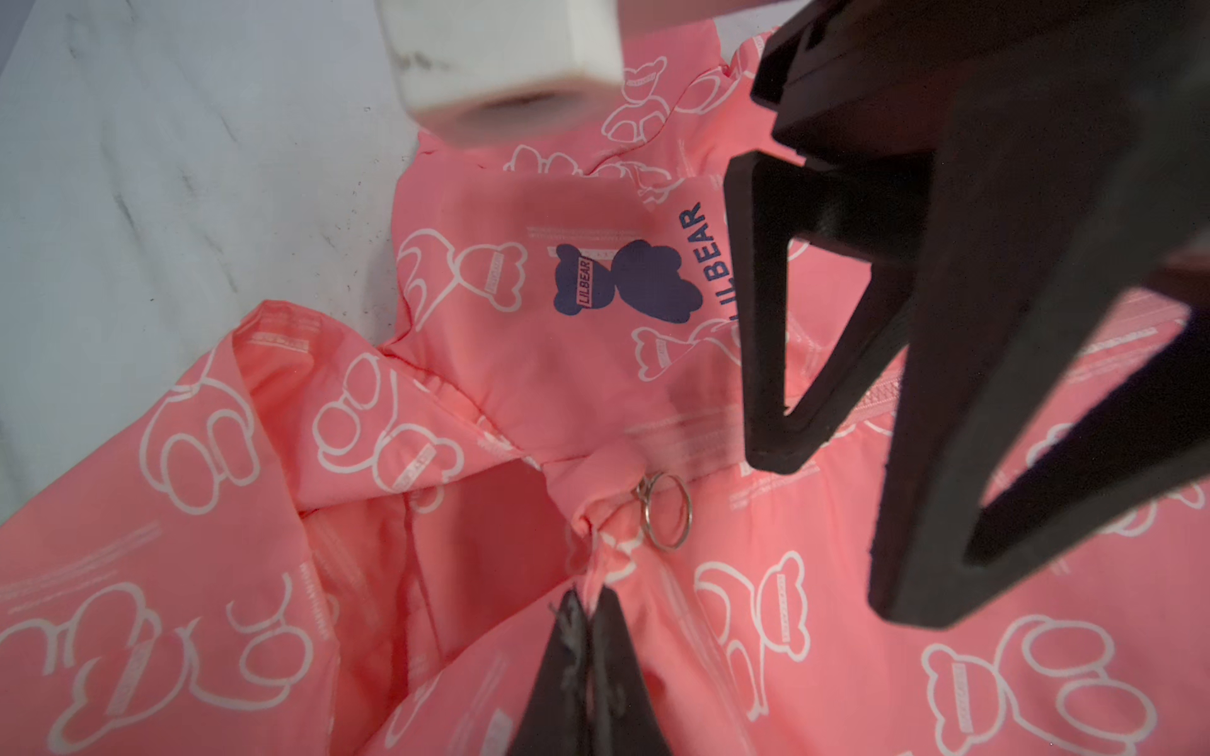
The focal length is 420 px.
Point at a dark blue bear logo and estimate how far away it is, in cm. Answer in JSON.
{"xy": [645, 279], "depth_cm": 20.3}
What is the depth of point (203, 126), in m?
0.26
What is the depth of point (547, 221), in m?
0.21
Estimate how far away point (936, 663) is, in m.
0.15
